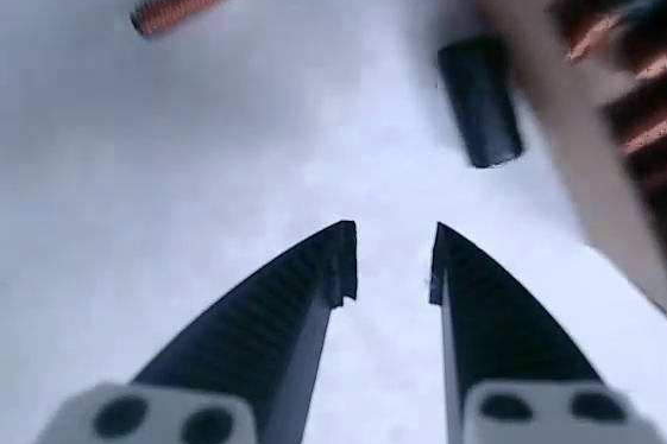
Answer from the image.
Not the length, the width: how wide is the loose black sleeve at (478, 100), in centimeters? About 1.6 cm.
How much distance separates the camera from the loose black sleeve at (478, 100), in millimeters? About 144 mm.
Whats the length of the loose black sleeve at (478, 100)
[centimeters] About 3.6 cm.
